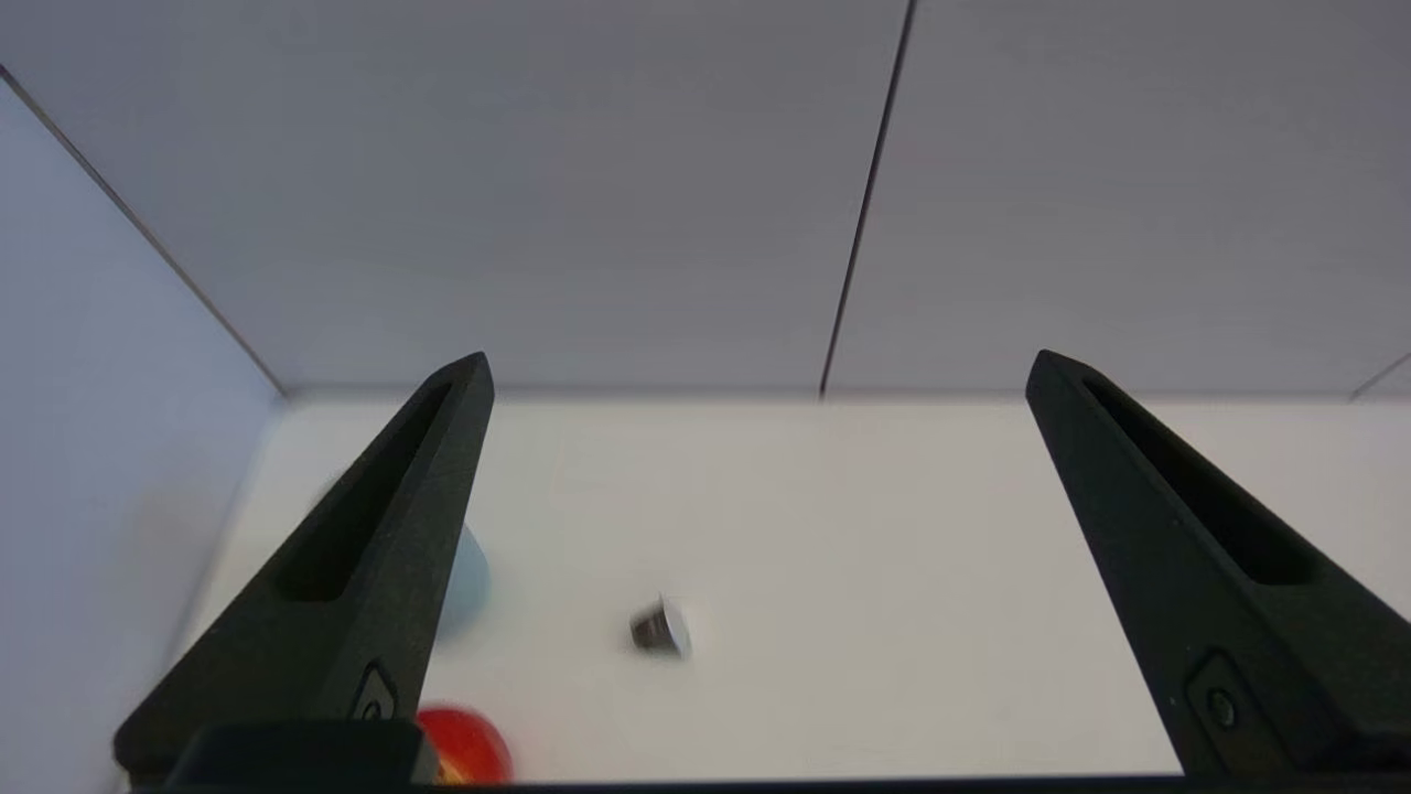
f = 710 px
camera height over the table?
446 mm.

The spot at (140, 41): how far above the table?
269 mm.

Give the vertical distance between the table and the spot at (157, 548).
57 mm.

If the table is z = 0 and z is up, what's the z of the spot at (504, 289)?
108 mm.

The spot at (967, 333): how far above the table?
72 mm.

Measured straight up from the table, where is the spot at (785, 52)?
268 mm.

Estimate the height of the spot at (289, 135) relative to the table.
221 mm.

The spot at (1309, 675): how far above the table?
380 mm.

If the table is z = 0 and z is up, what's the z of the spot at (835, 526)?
0 mm.

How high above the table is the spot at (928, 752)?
0 mm.

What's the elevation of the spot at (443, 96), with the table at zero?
244 mm.

